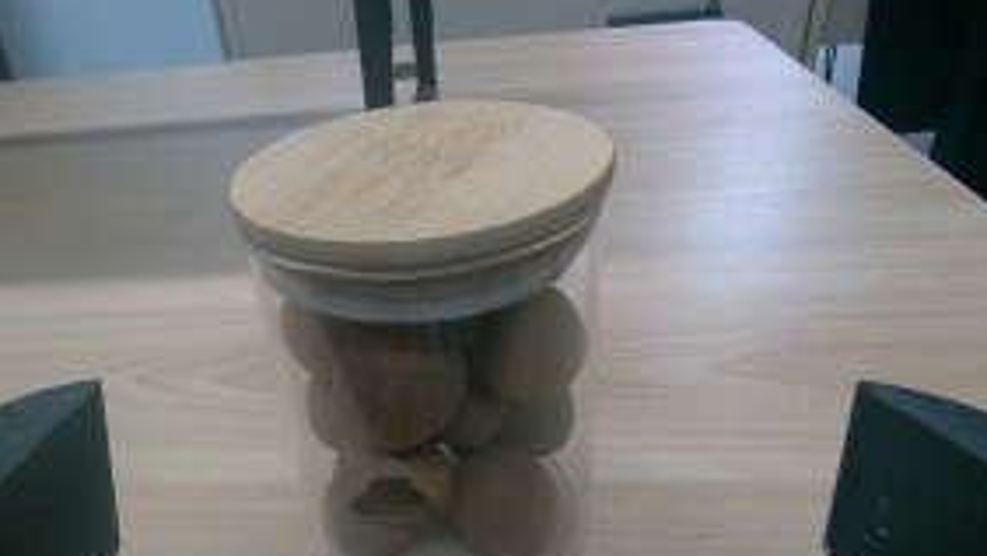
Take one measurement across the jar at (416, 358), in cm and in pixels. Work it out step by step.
True span ≈ 5.8 cm
Edges: (281, 358), (593, 358)
Span in the image = 593 - 281 = 312 px
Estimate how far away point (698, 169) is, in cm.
34.2
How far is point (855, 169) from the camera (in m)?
0.326
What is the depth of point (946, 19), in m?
1.219
